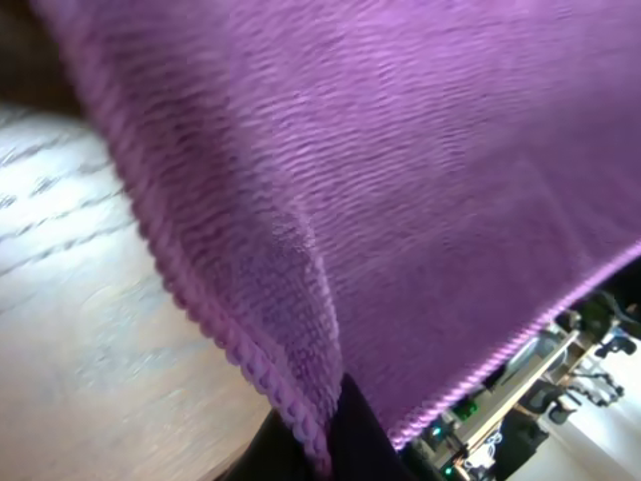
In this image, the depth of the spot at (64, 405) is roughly 136 mm.
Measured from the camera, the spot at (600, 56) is 163 mm away.
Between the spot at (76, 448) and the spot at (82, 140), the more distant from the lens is the spot at (76, 448).
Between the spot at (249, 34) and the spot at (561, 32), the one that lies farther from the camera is the spot at (561, 32).
